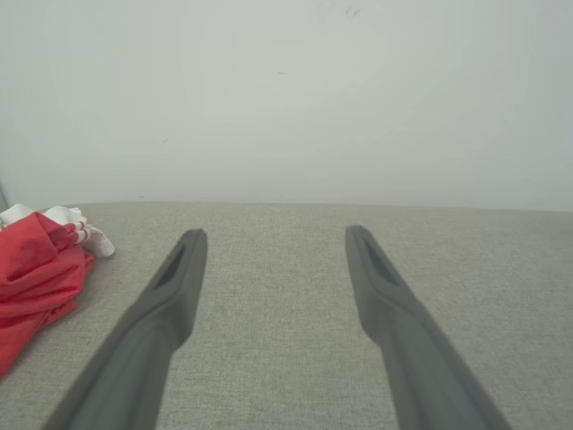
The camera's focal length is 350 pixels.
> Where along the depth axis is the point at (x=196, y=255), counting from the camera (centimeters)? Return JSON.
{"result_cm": 9.5}
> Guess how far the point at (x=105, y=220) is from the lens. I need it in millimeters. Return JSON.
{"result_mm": 449}
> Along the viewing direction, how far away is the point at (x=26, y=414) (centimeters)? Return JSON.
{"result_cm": 21.4}
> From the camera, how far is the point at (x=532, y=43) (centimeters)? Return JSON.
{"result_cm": 54.8}
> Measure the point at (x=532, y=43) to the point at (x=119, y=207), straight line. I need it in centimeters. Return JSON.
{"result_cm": 69.5}
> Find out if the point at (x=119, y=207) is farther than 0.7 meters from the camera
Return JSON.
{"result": false}
